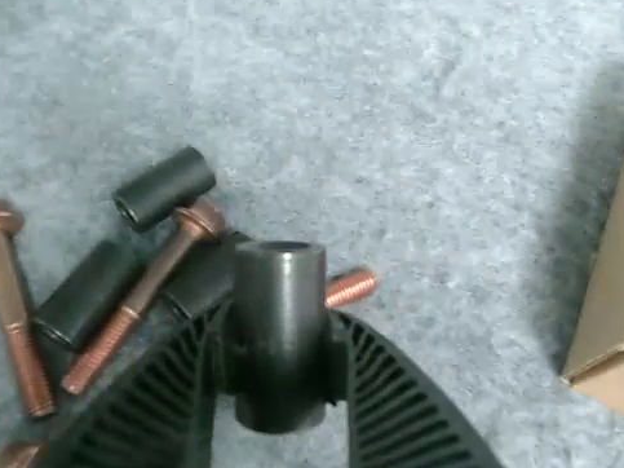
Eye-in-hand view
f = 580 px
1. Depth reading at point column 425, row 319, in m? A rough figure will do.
0.20 m
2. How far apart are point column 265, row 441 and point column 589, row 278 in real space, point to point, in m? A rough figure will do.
0.14 m
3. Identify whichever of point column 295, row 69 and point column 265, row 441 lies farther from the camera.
point column 295, row 69
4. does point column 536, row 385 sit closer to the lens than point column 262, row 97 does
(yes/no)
yes
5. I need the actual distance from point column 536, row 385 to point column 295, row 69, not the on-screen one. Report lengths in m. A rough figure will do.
0.16 m
